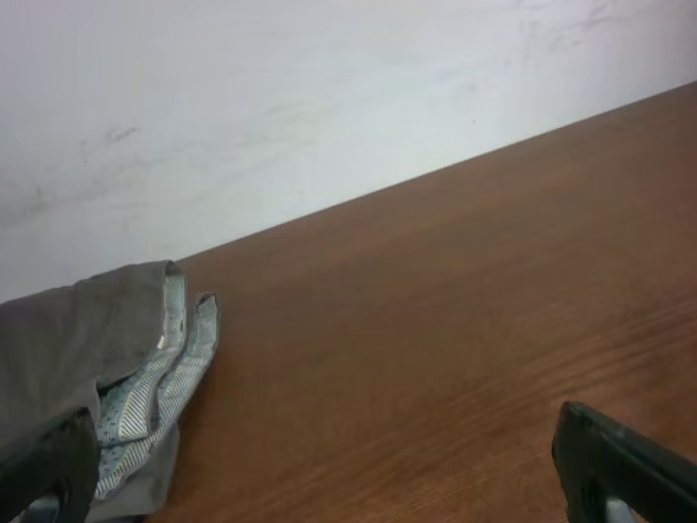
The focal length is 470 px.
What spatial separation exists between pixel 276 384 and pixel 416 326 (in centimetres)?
12.3

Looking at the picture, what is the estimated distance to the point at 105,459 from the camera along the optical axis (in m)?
0.285

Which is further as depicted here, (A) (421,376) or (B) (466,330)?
(B) (466,330)

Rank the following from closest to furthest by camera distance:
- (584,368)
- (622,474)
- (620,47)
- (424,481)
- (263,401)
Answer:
1. (622,474)
2. (424,481)
3. (584,368)
4. (263,401)
5. (620,47)

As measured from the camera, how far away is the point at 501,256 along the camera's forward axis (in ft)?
1.498

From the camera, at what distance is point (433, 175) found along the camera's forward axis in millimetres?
665

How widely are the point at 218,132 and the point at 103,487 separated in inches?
16.32

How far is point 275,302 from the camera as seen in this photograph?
472mm

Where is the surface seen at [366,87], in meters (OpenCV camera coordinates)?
(0.022, -0.220, 0.600)

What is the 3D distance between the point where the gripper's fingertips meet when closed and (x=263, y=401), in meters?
0.278

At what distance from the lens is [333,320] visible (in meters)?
0.427

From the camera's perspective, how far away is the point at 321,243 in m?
0.564

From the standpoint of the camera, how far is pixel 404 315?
0.411 metres

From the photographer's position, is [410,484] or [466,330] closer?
[410,484]

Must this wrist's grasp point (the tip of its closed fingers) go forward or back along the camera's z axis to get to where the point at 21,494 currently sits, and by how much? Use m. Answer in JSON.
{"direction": "back", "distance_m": 0.025}

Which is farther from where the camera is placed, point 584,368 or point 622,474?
point 584,368

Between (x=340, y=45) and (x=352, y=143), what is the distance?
119mm

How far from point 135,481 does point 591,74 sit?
0.761 meters

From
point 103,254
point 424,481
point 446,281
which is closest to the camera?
point 424,481

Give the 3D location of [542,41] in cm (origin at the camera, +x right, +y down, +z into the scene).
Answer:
(26.5, -30.1, 65.2)

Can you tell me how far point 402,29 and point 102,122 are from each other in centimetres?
37.4

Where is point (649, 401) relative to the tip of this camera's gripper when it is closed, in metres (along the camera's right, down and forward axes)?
(0.184, 0.050, 0.191)

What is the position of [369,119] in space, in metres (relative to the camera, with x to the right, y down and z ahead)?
(0.027, -0.185, 0.619)

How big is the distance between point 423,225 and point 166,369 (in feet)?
1.045

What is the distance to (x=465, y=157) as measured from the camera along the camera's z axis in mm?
688

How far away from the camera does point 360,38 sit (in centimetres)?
57.3

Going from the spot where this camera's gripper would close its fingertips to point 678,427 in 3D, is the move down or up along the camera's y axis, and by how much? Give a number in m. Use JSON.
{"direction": "down", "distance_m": 0.059}
